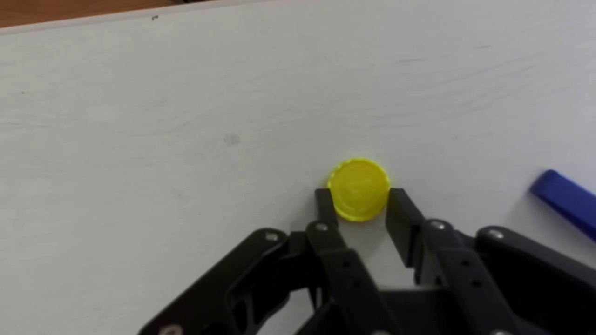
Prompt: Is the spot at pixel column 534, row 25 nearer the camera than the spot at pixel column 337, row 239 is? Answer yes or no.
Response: No

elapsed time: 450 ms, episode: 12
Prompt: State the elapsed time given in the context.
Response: The elapsed time is 450 ms.

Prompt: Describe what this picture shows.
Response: A black gripper holds a round yellow cap-like object with a ridged edge over a scuffed white surface, with part of a blue object at the right.

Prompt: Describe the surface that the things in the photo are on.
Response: They are on a flat, white surface with faint scuffs and marks.

